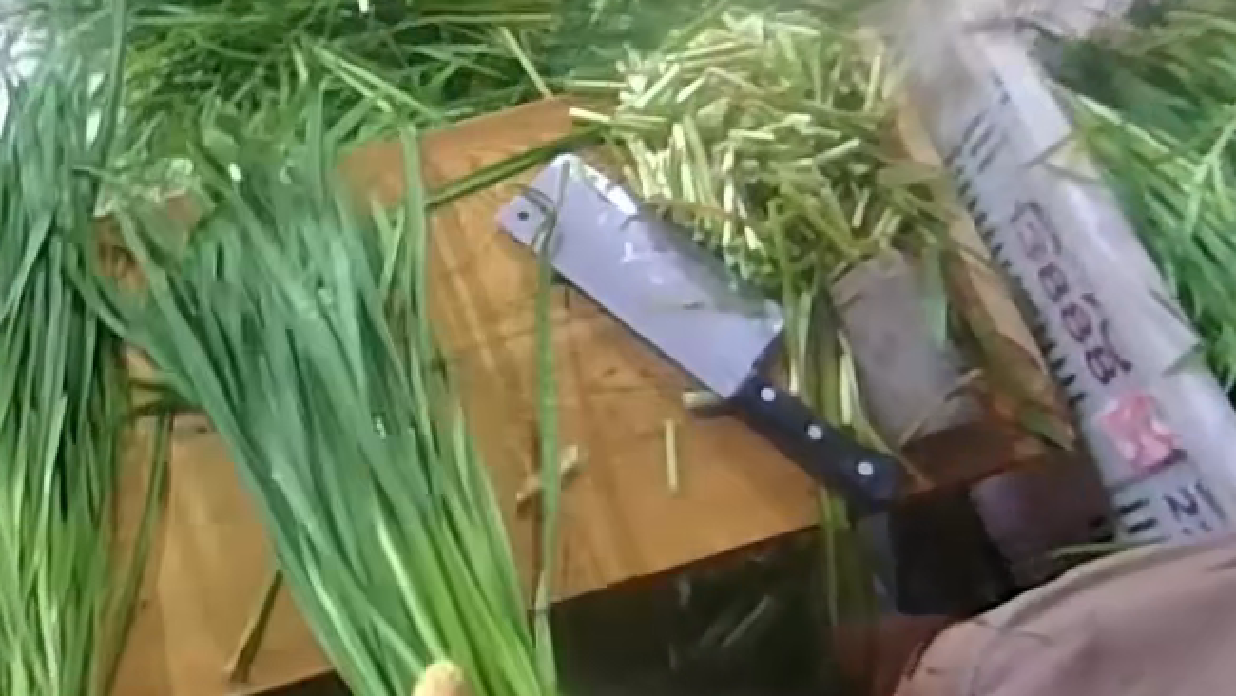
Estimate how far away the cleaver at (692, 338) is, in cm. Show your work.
Edge pixels: (531, 179), (903, 487)
Actual span ~ 28.1 cm
Span in the image = sqrt((903 - 531)**2 + (487 - 179)**2) = 483 px
Focal length ~ 1120 px
Depth = focal length * actual span / span in the image = 1120 * 28.1 / 483 = 65.2 cm
